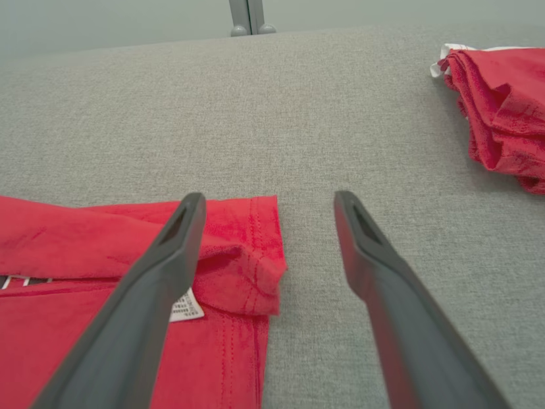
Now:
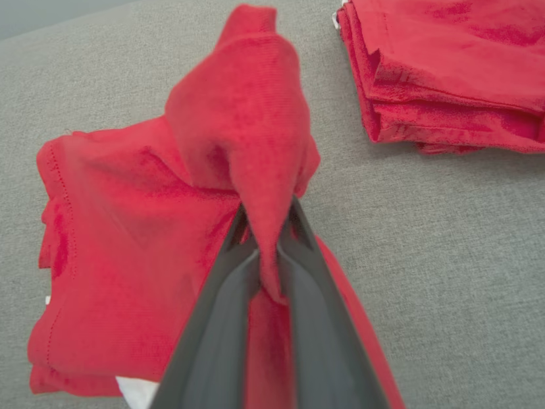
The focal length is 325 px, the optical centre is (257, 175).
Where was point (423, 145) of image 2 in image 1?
[537, 181]
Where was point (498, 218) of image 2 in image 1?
out of view
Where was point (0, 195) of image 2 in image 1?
[92, 167]
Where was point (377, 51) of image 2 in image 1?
[505, 85]
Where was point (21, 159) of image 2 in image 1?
[118, 139]
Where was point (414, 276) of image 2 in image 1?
[529, 310]
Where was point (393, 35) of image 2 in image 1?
[512, 79]
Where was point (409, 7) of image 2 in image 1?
[516, 64]
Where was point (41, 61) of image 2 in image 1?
[144, 66]
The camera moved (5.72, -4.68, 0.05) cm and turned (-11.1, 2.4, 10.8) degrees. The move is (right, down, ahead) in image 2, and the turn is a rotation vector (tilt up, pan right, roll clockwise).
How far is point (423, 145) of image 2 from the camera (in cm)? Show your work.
Same point in image 1: (537, 181)
Lens distortion: too large to triangulate
Estimated depth ≈ 20.3 cm
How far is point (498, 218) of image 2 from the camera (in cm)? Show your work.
Same point in image 1: out of view, so can't triangulate
Estimated depth ≈ 18.5 cm
